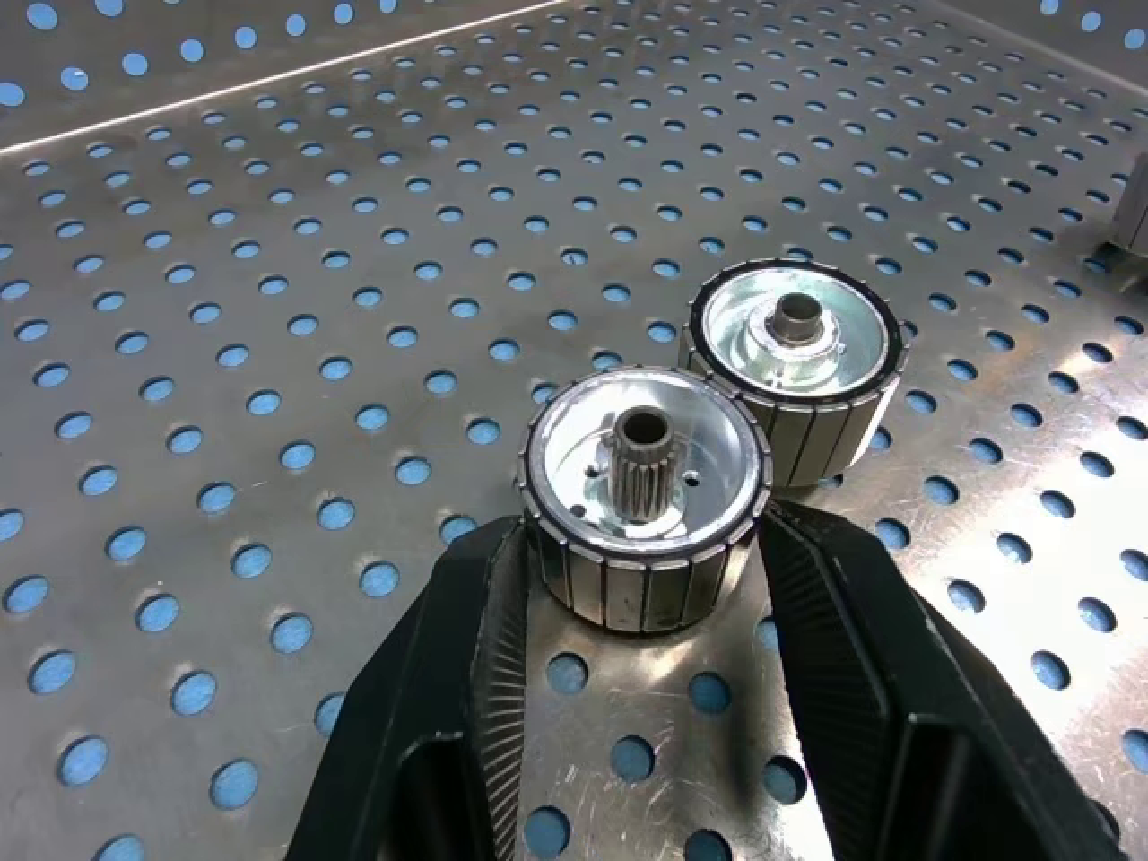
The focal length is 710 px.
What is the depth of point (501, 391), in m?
0.142
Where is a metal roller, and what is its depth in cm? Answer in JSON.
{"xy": [811, 348], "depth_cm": 11.5}
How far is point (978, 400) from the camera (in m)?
0.145
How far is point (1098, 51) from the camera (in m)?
0.234
